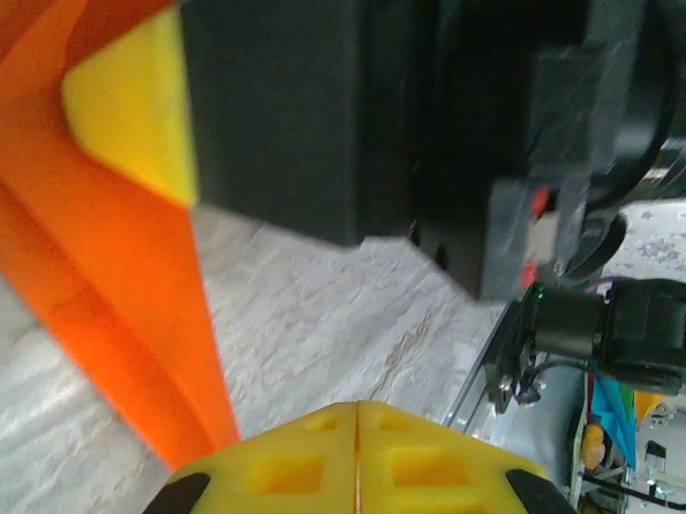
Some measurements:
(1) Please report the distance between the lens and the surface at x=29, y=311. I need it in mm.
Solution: About 102 mm.
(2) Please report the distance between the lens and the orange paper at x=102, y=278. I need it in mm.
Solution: About 113 mm.
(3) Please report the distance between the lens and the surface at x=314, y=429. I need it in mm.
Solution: About 78 mm.
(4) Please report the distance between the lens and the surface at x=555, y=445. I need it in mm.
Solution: About 633 mm.
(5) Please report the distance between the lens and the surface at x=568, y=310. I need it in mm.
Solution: About 392 mm.
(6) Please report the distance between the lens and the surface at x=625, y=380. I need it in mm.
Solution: About 355 mm.
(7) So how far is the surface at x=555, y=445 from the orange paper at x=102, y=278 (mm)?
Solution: About 685 mm.
